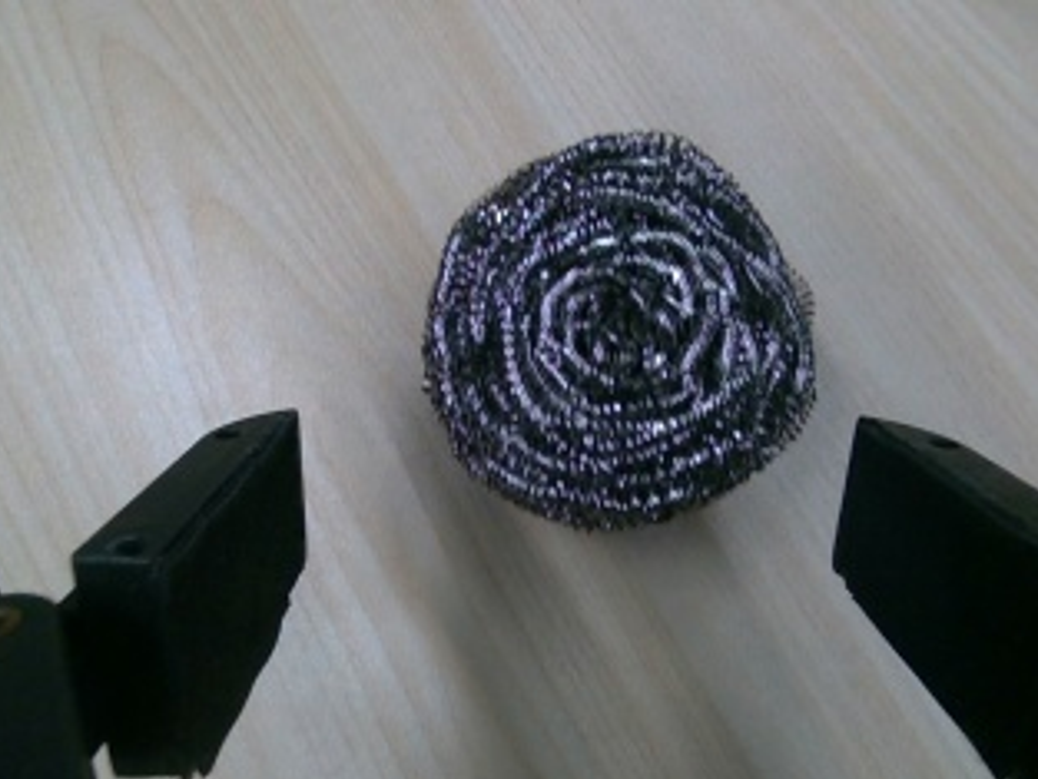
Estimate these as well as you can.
1. need width of the round steel-wool scourer near [621, 339]
I need it in centimeters.
5.5 cm.
